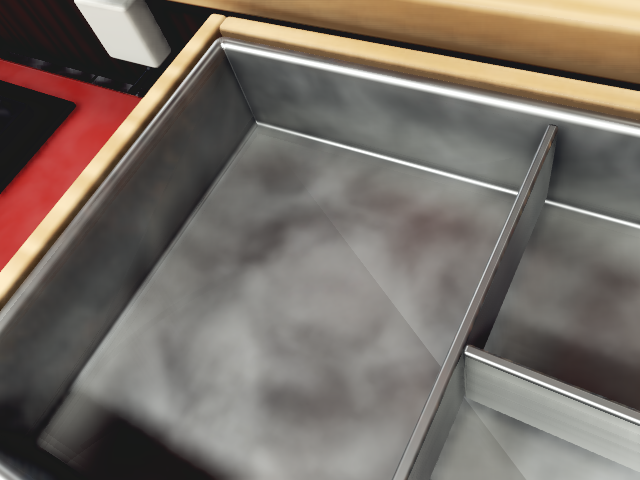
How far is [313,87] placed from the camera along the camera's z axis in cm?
39.1

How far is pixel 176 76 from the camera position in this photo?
394mm

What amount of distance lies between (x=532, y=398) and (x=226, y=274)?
0.693ft

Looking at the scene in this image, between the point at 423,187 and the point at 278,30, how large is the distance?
14.3cm

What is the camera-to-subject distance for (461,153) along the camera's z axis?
0.373 metres

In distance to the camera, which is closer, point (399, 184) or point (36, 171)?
point (399, 184)

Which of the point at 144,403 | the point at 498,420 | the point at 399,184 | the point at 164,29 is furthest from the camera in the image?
the point at 164,29

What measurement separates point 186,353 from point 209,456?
67mm

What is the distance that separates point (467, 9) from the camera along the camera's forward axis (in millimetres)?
341

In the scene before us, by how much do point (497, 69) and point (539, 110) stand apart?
0.037m

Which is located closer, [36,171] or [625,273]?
[625,273]

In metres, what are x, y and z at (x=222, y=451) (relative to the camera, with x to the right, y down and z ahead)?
(-0.055, 0.119, 0.333)

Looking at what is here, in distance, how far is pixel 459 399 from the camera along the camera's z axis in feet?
0.979

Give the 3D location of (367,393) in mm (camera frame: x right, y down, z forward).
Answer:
(27, 86, 332)

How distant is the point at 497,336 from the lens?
332 mm

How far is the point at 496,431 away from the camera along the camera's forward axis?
306 millimetres

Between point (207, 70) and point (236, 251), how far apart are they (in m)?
0.123

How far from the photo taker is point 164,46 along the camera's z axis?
589mm

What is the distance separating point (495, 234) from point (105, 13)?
1.369ft

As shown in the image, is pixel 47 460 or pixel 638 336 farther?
pixel 47 460

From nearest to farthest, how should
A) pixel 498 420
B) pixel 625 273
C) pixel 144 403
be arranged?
1. pixel 498 420
2. pixel 625 273
3. pixel 144 403

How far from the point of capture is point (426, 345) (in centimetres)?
33.9

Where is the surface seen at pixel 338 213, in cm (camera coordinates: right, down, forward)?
(1.3, -1.8, 40.1)
